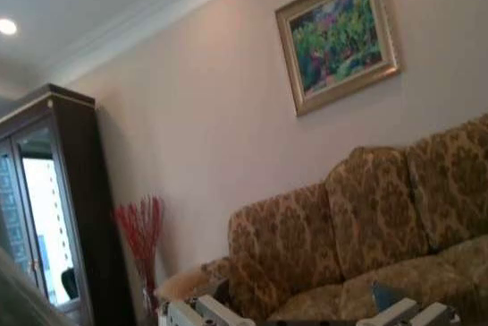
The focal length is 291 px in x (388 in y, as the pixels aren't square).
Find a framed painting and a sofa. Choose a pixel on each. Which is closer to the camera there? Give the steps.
Framed painting: pixel (337, 39), depth ≈ 215.2 cm
Sofa: pixel (396, 224), depth ≈ 174.0 cm
Depths: 174.0 < 215.2
Closer: sofa
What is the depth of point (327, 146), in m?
2.189
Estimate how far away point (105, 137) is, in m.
2.651
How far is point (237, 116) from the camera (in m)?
2.345
